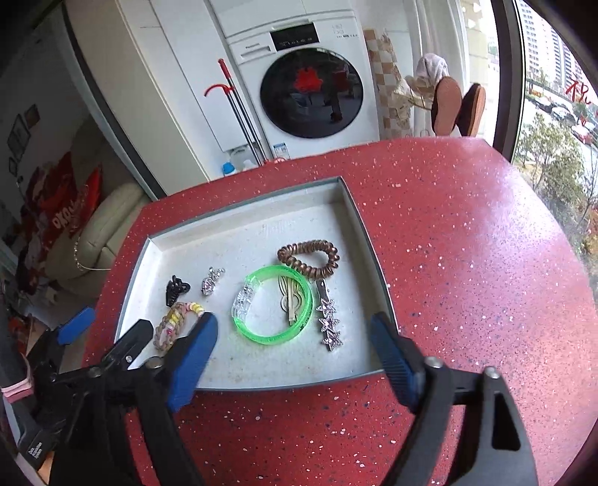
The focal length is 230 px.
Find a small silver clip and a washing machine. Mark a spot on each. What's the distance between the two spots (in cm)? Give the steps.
Small silver clip: at (212, 280), depth ≈ 24.4 cm
Washing machine: at (310, 90), depth ≈ 88.0 cm
Difference in the image plane ≈ 82.4 cm
Depth difference = 88.0 - 24.4 = 63.6 cm
Distance = sqrt(difference in the image plane^2 + depth difference^2) = sqrt(82.4^2 + 63.6^2) = 104.1 cm
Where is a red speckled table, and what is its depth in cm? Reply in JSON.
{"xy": [467, 261], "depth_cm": 18.3}
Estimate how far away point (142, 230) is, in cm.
39.9
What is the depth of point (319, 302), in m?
0.201
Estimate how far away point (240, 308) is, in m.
0.207
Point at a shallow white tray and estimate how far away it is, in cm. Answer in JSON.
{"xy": [231, 242], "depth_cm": 28.6}
